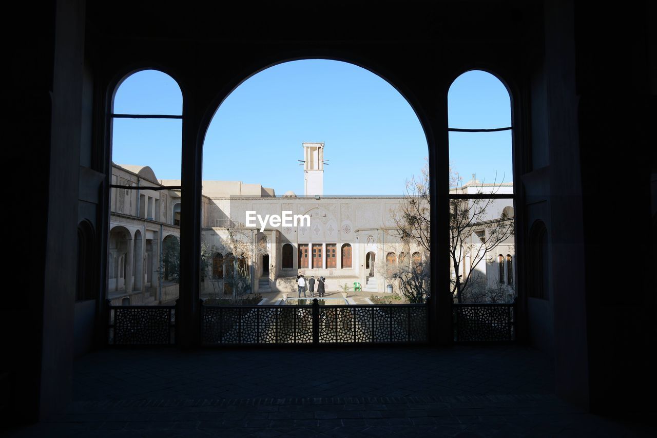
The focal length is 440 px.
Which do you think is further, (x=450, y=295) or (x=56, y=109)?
(x=450, y=295)

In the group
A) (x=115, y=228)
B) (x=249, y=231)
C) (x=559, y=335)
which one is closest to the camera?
(x=559, y=335)

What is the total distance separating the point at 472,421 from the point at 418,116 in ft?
17.3

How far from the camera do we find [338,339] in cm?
757

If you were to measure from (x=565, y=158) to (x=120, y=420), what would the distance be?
5073mm

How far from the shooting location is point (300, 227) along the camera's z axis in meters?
33.7

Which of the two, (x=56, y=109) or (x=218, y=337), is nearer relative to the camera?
(x=56, y=109)

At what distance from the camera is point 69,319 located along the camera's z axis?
4.39 m

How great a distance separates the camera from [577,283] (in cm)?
426

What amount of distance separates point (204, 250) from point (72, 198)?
21.7 meters

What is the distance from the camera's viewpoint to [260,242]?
2936 centimetres

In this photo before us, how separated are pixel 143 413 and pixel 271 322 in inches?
130

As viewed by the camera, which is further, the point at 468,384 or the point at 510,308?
the point at 510,308

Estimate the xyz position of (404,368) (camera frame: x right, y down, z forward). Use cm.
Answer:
(106, 207, 614)

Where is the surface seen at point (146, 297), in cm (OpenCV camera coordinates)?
(-840, 363, 2044)

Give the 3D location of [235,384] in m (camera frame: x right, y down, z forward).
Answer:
(-1.14, 2.02, 5.40)

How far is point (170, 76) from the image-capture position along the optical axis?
7.73 meters

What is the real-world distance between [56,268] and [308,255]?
29189mm

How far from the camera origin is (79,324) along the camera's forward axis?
696 centimetres

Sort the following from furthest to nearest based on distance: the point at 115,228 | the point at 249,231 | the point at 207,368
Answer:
the point at 249,231
the point at 115,228
the point at 207,368

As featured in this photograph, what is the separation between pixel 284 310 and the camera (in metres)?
7.60

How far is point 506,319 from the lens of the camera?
776 centimetres

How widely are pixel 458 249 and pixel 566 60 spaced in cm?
1217
